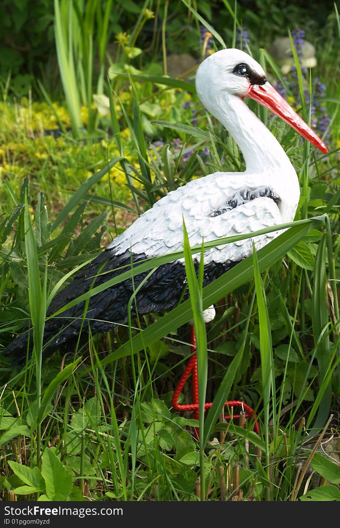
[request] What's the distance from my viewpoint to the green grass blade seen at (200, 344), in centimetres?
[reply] The green grass blade seen at (200, 344) sits about 111.0 centimetres away.
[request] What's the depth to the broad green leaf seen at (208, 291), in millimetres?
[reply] Depth: 1215 millimetres.
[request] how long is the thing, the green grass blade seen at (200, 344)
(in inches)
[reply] close to 14.5 inches
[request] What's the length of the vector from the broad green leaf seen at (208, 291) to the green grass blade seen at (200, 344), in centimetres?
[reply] Just about 12.5 centimetres.
